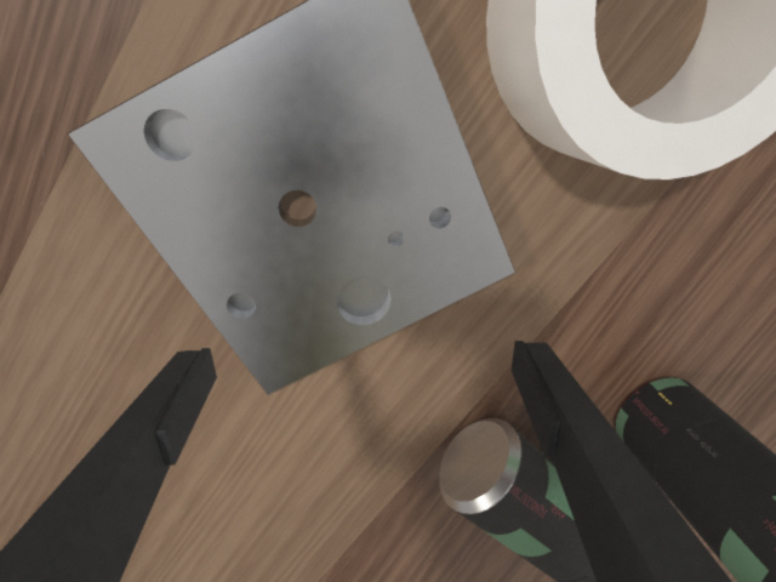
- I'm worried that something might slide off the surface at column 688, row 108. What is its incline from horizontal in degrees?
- 90°
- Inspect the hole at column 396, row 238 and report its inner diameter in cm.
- 0.7 centimeters
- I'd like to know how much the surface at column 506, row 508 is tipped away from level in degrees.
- 2°
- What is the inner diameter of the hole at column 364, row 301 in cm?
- 2.5 centimeters
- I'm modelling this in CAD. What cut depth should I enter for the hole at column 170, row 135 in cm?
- 0.9 centimeters
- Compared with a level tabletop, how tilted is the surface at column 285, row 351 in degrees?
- 0°
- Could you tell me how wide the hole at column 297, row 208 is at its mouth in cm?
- 1.6 centimeters
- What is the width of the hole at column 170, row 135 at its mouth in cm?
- 1.9 centimeters
